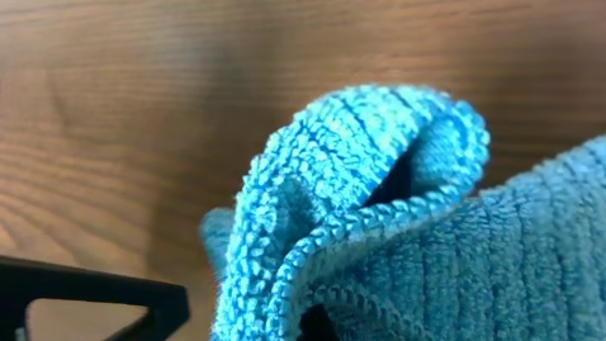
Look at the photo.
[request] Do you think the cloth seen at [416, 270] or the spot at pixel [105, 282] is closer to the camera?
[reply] cloth seen at [416, 270]
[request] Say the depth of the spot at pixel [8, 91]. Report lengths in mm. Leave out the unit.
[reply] 347
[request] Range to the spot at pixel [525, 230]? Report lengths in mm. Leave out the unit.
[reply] 122
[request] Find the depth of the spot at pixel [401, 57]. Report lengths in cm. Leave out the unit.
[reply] 20.1
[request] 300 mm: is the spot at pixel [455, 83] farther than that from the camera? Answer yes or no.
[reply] no
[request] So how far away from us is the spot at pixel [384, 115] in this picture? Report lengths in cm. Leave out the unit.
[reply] 9.3
